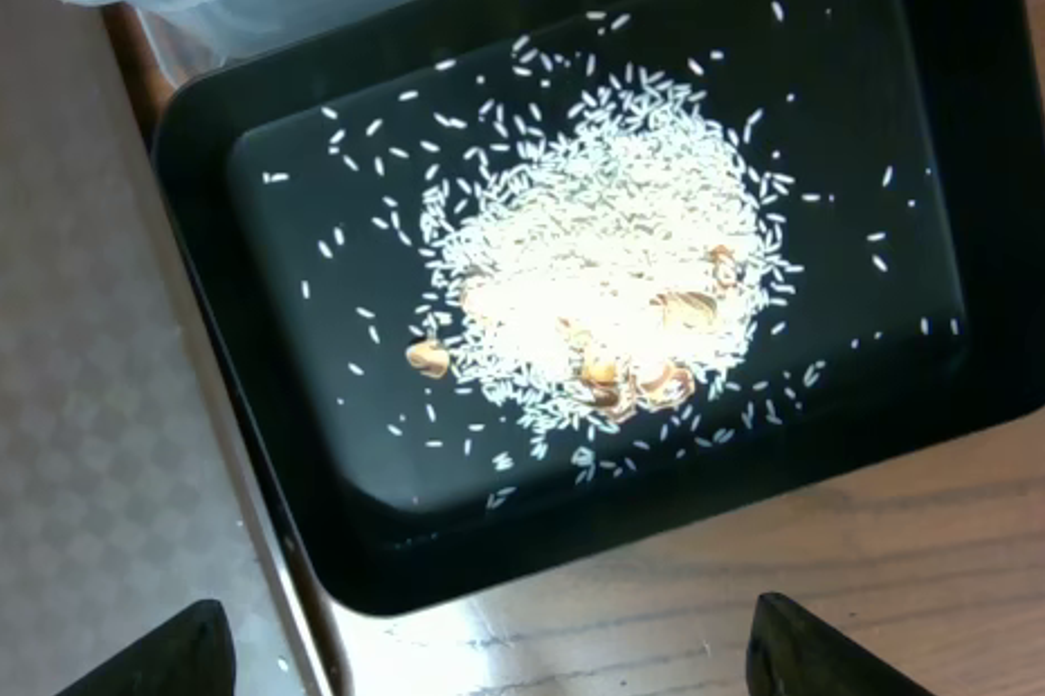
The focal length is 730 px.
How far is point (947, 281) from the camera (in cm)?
27.7
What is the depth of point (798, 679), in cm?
8.0
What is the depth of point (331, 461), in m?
0.28
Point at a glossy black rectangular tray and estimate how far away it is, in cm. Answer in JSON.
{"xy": [978, 376], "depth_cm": 27.7}
